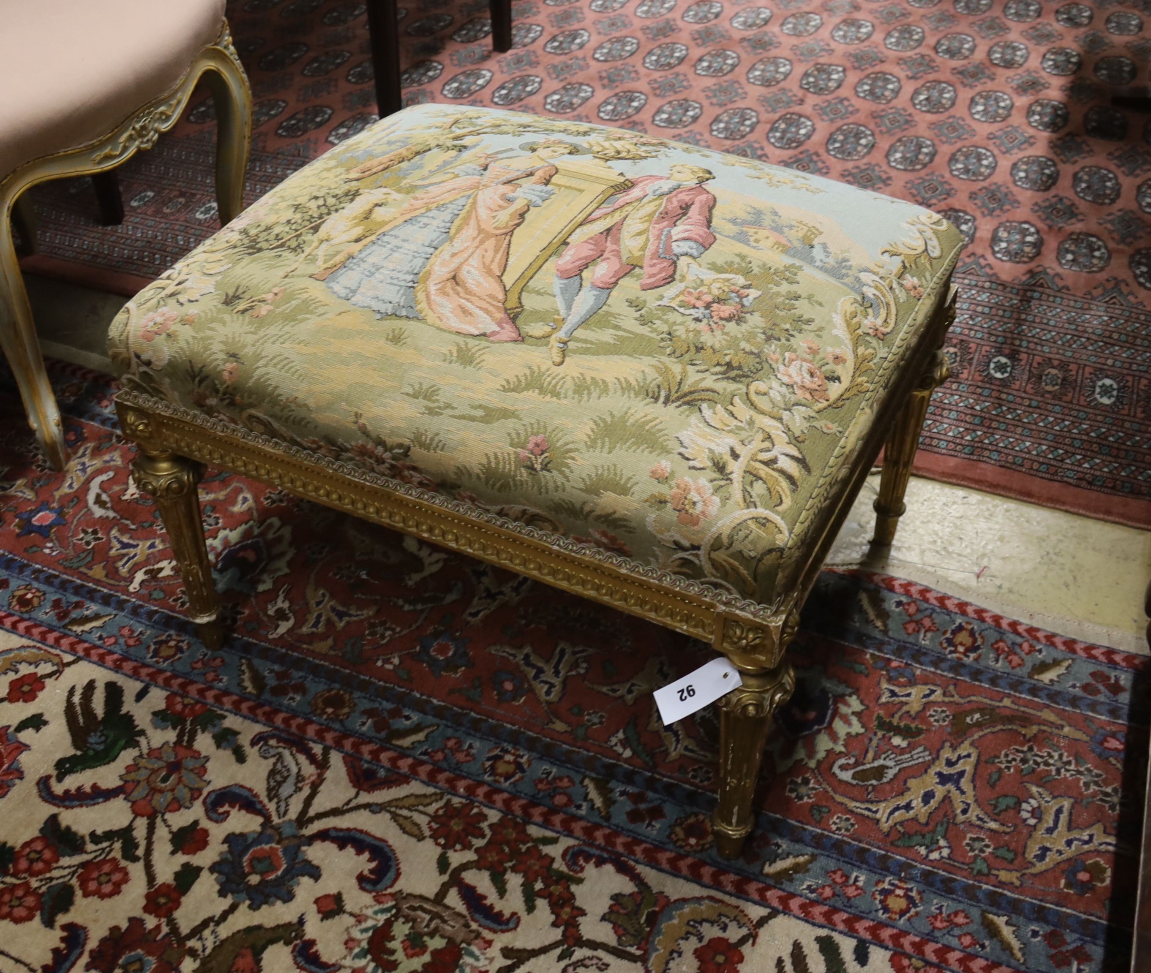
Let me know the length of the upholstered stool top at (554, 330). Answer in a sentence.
My estimate is 2.2 ft.
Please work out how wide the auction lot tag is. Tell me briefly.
Somewhere near 0.1 ft.
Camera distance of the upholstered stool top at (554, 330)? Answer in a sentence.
That's 4.9 ft.
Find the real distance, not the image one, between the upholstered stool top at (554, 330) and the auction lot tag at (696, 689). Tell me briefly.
Straight line: 1.1 ft.
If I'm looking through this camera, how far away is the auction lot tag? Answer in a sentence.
I'd say 4.8 ft.
